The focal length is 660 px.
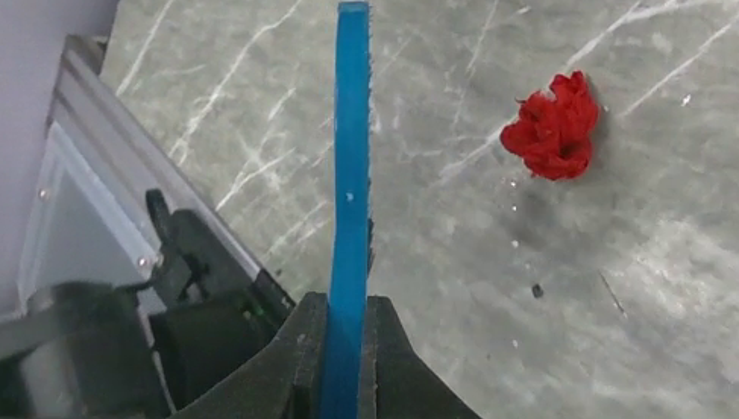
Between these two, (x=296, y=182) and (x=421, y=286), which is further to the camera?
(x=296, y=182)

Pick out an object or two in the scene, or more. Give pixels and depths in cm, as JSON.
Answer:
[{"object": "thin blue brush", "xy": [349, 137], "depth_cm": 15.8}]

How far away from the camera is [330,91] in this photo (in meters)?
0.353

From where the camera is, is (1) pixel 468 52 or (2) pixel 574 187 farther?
(1) pixel 468 52

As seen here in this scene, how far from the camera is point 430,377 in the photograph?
96mm

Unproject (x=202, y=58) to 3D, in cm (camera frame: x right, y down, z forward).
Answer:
(-10.7, -9.6, 42.4)

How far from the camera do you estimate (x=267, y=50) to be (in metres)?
0.382

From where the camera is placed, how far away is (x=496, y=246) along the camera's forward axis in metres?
0.293

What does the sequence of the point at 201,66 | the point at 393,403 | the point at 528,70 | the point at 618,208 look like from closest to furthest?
1. the point at 393,403
2. the point at 618,208
3. the point at 528,70
4. the point at 201,66

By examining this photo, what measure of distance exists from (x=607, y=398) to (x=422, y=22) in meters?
0.186

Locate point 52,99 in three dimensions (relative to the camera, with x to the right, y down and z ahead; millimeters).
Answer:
(-266, -92, 556)

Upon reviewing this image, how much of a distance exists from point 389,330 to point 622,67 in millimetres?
179

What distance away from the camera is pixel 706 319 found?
0.237 metres

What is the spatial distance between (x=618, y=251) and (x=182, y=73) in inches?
12.08

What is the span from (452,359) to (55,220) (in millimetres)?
412

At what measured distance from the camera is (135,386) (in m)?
0.298

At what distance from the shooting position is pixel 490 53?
28.8cm

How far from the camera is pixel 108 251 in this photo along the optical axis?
0.515 m
